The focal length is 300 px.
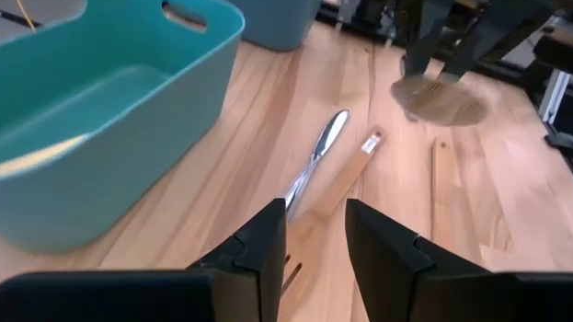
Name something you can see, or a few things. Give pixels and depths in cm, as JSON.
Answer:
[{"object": "silver utensil", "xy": [315, 160], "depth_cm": 34.9}, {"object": "wooden spatula handle", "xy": [352, 174], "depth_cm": 34.4}]

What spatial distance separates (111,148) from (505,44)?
25.8cm

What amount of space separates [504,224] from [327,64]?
345mm

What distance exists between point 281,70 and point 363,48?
20.7 cm

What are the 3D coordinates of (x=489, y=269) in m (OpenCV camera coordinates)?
(0.211, 0.112, 0.303)

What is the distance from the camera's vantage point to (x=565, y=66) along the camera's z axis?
0.20m

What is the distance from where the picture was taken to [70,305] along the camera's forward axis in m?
0.04

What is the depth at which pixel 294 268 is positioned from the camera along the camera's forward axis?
0.25 m

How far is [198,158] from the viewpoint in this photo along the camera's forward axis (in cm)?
31.9

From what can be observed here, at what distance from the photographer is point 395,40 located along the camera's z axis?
1.968 ft

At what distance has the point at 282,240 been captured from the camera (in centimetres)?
9.2

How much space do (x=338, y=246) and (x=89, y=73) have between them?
33.8 cm

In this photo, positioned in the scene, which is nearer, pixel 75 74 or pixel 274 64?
pixel 75 74

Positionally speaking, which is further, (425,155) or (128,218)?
(425,155)

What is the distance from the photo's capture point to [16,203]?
160mm

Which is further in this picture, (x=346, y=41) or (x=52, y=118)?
(x=346, y=41)

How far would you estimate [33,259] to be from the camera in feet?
0.73

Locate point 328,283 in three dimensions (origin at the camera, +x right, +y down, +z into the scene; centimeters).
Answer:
(3.7, 10.7, 25.8)
